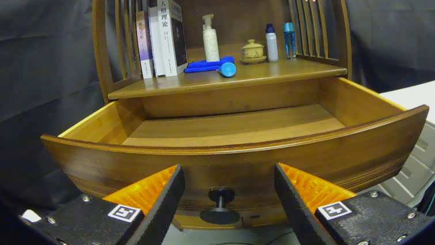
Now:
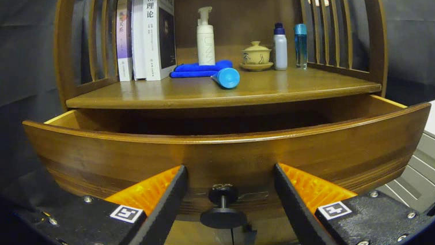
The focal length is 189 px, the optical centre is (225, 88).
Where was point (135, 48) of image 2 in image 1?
[154, 51]
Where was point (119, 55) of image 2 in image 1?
[142, 58]
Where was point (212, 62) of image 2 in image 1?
[217, 59]
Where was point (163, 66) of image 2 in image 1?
[178, 64]
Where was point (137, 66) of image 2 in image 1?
[157, 65]
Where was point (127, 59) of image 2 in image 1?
[149, 60]
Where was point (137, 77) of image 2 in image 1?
[158, 74]
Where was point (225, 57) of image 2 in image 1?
[227, 54]
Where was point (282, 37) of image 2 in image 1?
[272, 35]
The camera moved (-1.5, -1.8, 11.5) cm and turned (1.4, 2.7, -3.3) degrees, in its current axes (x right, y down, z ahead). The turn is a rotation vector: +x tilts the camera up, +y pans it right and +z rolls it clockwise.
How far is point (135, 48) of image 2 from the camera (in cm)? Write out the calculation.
Match in image 1: (154, 51)
Lens distortion: too large to triangulate
Estimated depth ~ 39.0 cm
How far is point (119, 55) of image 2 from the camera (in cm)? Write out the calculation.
Match in image 1: (142, 58)
Lens distortion: too large to triangulate
Estimated depth ~ 39.7 cm
